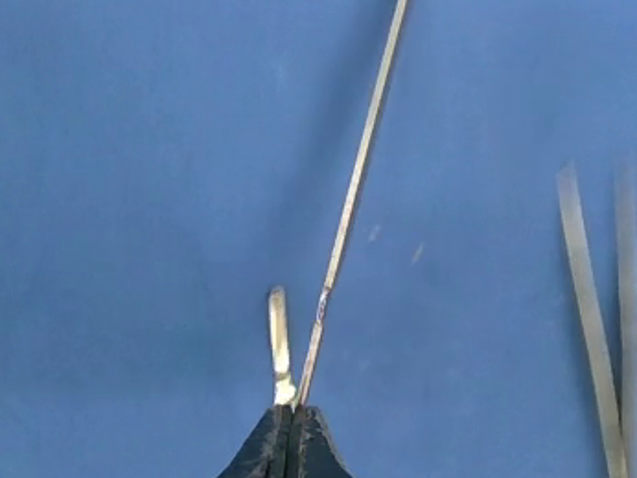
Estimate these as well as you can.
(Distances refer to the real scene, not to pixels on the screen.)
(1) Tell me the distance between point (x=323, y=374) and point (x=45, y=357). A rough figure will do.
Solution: about 7 cm
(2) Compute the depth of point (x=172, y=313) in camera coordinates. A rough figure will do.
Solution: about 19 cm
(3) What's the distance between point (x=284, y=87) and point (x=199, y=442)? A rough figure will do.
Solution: about 10 cm
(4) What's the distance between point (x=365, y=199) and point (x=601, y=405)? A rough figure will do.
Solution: about 9 cm
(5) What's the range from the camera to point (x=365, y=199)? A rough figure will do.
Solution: about 19 cm
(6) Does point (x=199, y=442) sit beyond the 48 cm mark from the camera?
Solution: no
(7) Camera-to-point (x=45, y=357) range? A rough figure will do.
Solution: about 19 cm
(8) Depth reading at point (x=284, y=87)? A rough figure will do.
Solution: about 18 cm
